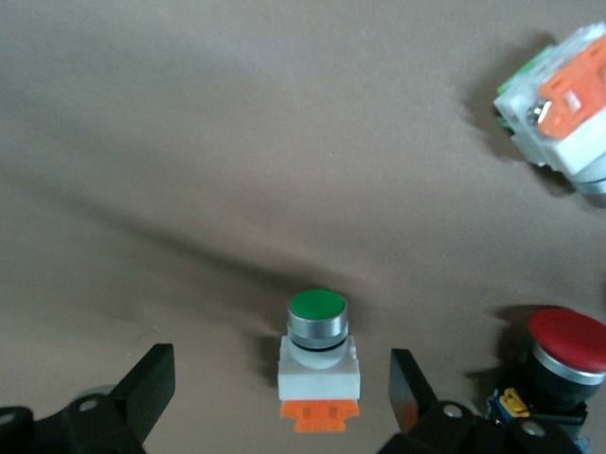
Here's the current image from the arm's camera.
sensor-to-green button at (318, 364) distance (centimeters):
16
sensor-to-spot at (81, 110) distance (centimeters):
15
sensor-to-spot at (276, 383) distance (centimeters):
19
sensor-to-spot at (351, 219) distance (centimeters):
16
sensor-to-spot at (452, 195) distance (centimeters):
16
sensor-to-spot at (149, 402) distance (centimeters):
13
